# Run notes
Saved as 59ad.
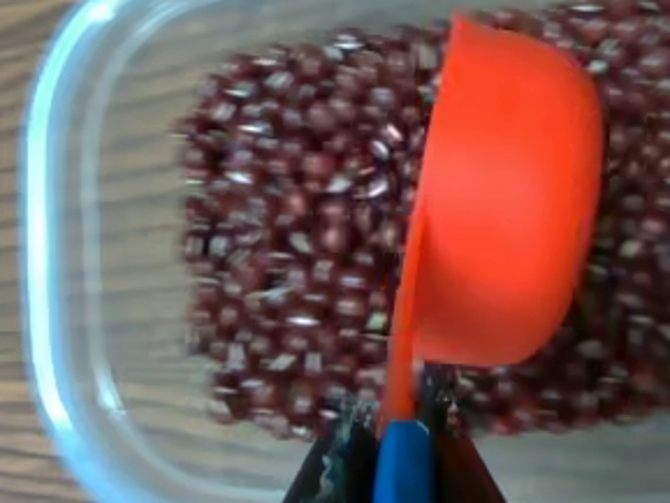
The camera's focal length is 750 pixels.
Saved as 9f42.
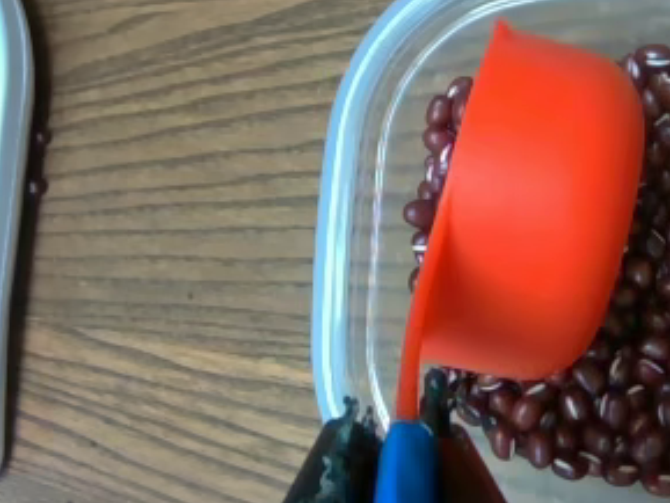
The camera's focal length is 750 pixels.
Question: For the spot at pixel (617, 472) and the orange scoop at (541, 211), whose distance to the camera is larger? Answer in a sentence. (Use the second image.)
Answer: The spot at pixel (617, 472) sits farther back.

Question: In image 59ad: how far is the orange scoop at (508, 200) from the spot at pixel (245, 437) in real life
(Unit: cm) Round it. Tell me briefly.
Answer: Just about 13 centimetres.

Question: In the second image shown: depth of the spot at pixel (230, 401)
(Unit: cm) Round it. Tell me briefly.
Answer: Maybe 25 centimetres.

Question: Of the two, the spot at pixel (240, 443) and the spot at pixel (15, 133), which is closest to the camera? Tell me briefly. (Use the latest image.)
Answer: Looks like the spot at pixel (240, 443).

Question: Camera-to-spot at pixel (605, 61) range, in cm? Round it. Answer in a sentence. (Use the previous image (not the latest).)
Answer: It's roughly 15 centimetres from the lens.

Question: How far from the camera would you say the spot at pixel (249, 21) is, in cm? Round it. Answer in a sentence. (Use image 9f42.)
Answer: I'd say 26 centimetres.

